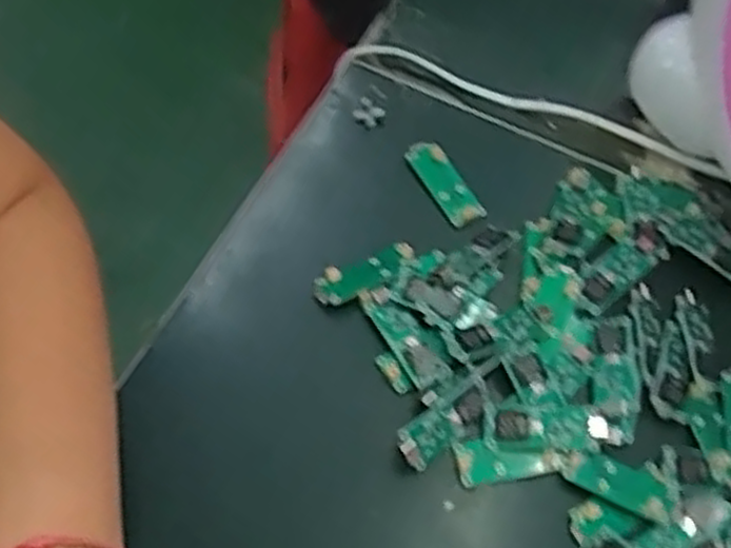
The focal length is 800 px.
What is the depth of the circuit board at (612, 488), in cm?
34.4
